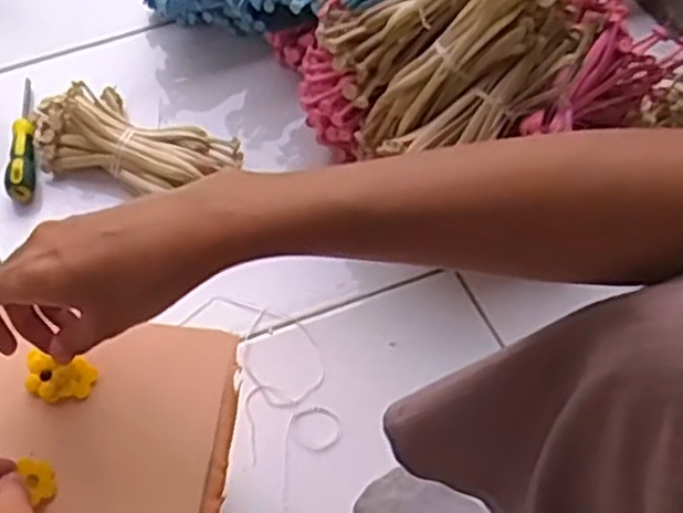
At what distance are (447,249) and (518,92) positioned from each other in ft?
1.268

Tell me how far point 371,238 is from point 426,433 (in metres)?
0.173

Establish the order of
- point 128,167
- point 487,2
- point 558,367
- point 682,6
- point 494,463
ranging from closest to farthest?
1. point 558,367
2. point 494,463
3. point 487,2
4. point 128,167
5. point 682,6

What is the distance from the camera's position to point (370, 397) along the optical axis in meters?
0.677

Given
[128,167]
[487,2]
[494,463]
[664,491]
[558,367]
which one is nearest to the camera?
[664,491]

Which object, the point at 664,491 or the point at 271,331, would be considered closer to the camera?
the point at 664,491

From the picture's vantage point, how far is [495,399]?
42.0 cm

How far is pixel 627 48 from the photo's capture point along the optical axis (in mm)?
757

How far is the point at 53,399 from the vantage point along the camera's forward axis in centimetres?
39.9

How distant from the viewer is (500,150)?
13.36 inches

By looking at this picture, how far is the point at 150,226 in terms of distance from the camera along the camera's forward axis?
32.7 centimetres

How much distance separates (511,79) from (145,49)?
0.423 m

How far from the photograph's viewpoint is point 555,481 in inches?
15.57

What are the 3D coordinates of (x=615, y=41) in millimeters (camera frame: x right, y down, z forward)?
(230, -184, 751)

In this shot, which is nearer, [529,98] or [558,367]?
[558,367]

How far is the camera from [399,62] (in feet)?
2.309

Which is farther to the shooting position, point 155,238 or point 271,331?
point 271,331

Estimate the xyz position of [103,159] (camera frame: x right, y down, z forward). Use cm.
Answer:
(-22.9, -9.4, 74.5)

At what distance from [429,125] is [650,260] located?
0.384 m

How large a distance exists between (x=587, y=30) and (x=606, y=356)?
17.99 inches

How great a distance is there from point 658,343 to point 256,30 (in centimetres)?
63.6

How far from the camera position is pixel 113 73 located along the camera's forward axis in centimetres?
89.3

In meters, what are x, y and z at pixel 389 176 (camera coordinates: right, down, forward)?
(0.018, -0.032, 0.333)
